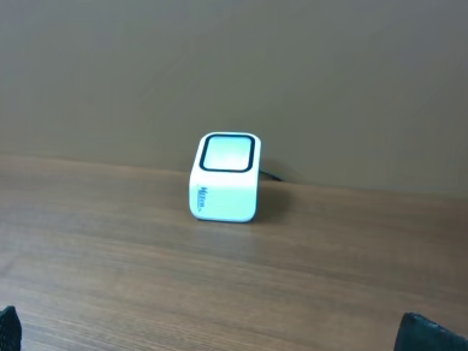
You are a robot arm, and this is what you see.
viewer distance to the scanner at pixel (226, 174) ... 51.6 cm
L/R of the scanner at pixel (226, 174) w.r.t. gripper ... right
